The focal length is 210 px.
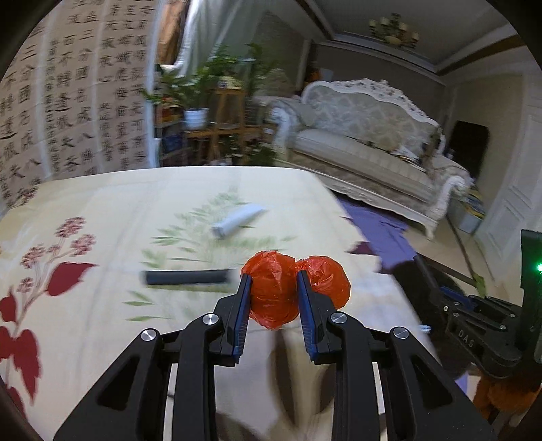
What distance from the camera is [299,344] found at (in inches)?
6.15

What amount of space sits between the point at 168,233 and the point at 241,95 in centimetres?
126.7

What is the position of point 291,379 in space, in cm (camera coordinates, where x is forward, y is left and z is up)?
(13.1, -1.4, -11.7)

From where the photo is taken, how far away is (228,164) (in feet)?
4.99

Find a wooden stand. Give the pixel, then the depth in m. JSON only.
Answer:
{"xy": [220, 112], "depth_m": 1.138}

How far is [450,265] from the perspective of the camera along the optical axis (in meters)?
1.24

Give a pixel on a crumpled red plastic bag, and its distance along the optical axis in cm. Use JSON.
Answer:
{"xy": [271, 295], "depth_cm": 11.2}

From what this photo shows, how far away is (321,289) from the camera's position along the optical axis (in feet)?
0.39

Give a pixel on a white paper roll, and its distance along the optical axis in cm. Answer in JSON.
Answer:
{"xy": [237, 221], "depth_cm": 25.9}

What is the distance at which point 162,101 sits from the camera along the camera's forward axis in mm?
1033

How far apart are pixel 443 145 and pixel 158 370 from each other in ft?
8.41

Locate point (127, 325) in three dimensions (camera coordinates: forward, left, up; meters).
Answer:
(0.135, 0.129, -0.086)

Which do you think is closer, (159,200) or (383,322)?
(383,322)

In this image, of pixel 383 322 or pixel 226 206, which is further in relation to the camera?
pixel 226 206

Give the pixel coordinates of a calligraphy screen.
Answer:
(68, 102)

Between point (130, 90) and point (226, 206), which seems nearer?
point (226, 206)

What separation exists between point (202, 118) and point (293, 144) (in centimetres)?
79.9

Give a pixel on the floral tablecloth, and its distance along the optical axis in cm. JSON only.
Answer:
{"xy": [102, 204], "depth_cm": 25.8}

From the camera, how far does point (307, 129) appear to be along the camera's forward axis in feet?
5.52

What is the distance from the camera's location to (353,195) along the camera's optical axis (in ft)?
5.37

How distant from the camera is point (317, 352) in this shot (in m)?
0.06

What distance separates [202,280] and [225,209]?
0.13 metres
